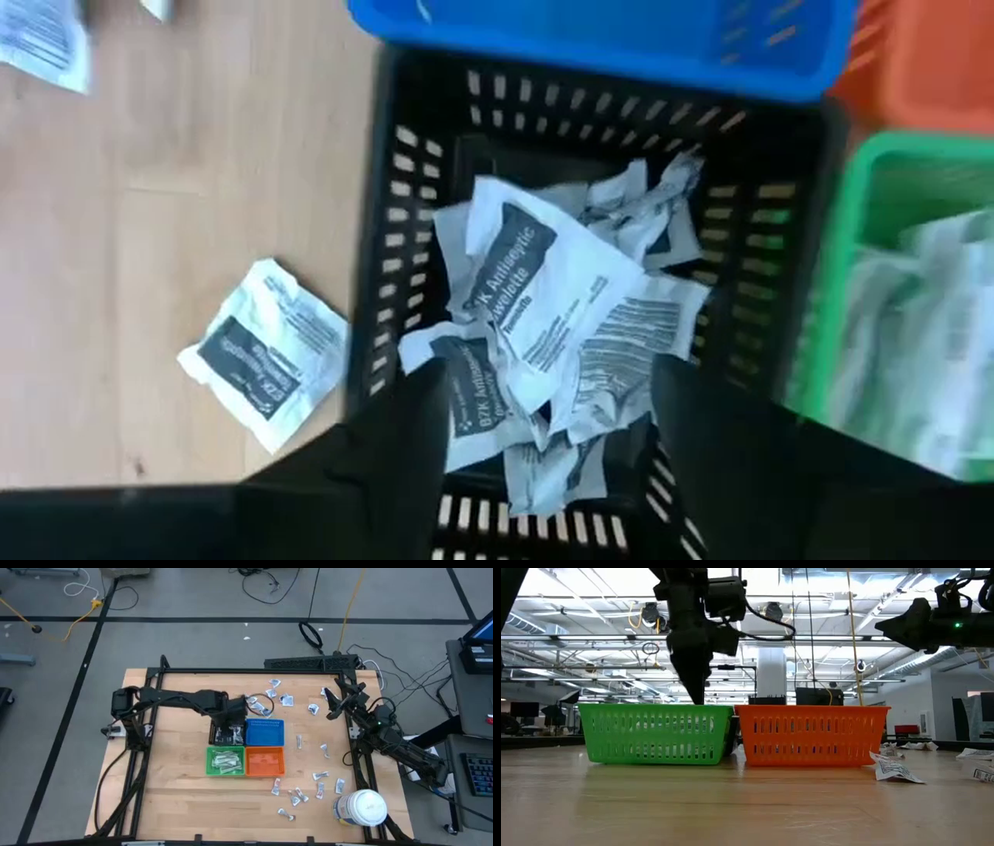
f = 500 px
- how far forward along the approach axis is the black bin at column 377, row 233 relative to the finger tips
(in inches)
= 0.9
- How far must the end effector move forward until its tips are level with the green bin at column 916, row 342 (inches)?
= 1.2
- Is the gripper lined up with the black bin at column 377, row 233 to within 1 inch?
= No.
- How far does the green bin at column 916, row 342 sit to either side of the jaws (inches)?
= 4.2 right
